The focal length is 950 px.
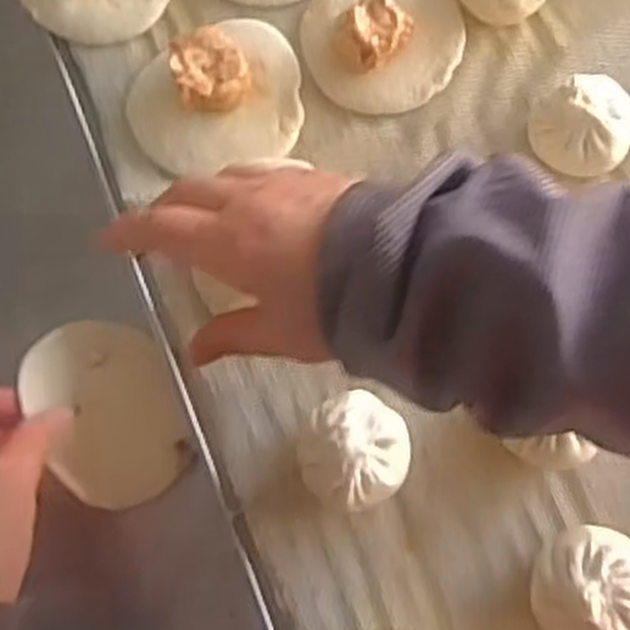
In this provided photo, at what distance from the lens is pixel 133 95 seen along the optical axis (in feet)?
1.796

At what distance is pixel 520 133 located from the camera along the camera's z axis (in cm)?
51.5

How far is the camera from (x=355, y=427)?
45.6cm

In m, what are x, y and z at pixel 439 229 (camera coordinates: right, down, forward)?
(0.043, -0.029, 0.325)

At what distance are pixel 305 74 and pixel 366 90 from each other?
36 mm

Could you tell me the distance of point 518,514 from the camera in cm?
47.8

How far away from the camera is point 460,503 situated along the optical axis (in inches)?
18.92

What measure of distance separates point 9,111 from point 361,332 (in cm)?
33.7

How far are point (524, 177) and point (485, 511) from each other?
0.208 m

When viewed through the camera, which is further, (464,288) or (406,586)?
(406,586)

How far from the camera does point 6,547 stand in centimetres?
46.4

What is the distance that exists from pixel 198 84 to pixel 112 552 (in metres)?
0.261

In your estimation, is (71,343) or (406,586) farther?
(71,343)

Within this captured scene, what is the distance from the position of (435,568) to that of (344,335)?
179 mm

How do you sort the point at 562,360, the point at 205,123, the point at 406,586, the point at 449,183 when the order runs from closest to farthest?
the point at 562,360, the point at 449,183, the point at 406,586, the point at 205,123

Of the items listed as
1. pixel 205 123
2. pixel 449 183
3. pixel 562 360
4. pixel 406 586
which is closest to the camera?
pixel 562 360

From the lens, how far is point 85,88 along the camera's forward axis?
0.556 meters

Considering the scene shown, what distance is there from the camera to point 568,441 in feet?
1.544

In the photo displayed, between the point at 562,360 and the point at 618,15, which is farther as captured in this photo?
the point at 618,15

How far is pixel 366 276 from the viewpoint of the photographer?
33.6 cm

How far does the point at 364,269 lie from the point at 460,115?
0.217 metres

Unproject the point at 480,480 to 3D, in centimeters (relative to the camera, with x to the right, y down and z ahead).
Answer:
(8.3, 8.2, 48.1)

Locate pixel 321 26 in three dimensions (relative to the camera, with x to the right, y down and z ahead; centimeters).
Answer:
(0.3, -16.4, 53.4)
